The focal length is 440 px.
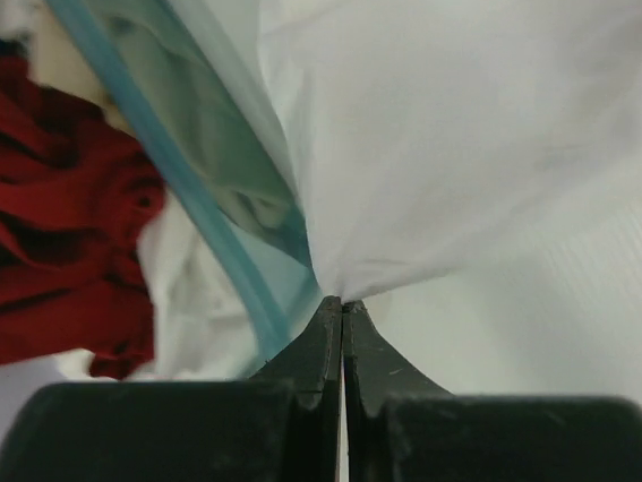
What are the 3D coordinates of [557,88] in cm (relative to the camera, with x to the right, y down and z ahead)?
(9.7, -6.2, 17.7)

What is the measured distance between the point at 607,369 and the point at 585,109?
0.123 metres

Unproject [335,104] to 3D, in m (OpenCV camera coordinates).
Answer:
(0.007, -0.065, 0.213)

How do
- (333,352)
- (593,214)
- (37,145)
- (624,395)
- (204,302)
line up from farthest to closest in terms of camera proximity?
1. (204,302)
2. (37,145)
3. (624,395)
4. (593,214)
5. (333,352)

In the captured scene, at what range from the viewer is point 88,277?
12.02 inches

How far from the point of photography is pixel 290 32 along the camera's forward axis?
0.689 feet

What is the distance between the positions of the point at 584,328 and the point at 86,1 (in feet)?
0.909

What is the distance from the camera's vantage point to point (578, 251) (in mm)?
187

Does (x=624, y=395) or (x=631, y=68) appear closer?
(x=631, y=68)

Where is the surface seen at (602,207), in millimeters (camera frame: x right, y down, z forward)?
(115, -14, 174)

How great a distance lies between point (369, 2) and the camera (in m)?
0.196

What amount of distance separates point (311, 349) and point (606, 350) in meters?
0.174

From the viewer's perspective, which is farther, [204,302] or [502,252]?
[204,302]

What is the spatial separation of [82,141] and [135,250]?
0.091 meters

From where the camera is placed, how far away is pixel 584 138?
0.176 m

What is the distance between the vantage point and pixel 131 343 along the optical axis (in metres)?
0.299

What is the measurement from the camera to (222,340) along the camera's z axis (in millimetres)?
274

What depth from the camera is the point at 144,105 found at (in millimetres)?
194

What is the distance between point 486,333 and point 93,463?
23.2 cm

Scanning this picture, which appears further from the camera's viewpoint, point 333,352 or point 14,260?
point 14,260

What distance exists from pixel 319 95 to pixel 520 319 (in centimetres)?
15.0

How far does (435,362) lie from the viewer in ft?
0.866

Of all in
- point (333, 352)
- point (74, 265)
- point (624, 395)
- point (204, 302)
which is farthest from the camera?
point (204, 302)
